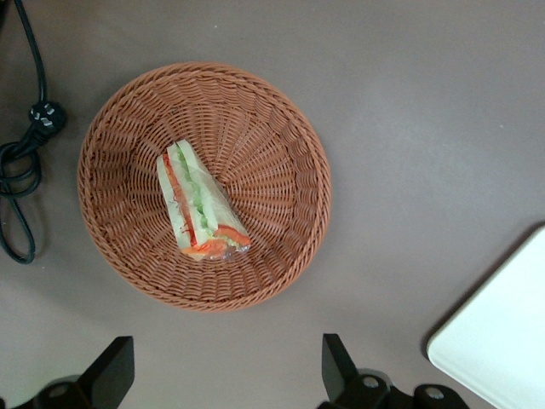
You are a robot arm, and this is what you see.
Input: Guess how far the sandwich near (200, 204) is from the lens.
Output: around 331 millimetres
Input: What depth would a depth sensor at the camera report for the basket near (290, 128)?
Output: around 369 millimetres
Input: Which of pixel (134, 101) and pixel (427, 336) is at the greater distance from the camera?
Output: pixel (427, 336)
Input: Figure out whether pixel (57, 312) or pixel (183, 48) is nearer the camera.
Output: pixel (183, 48)
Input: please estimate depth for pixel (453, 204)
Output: around 433 millimetres
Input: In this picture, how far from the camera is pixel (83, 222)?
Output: around 449 millimetres
